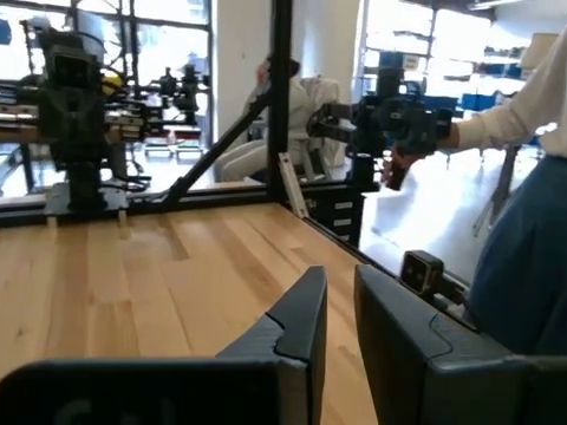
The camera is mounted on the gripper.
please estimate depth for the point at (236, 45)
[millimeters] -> about 3755 mm
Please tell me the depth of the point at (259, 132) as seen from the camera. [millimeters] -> about 857 mm
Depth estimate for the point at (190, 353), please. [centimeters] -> about 37.0 cm
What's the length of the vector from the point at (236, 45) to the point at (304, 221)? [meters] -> about 3.470 m
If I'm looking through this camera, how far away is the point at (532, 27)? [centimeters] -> about 381.2 cm
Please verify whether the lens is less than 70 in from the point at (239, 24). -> no
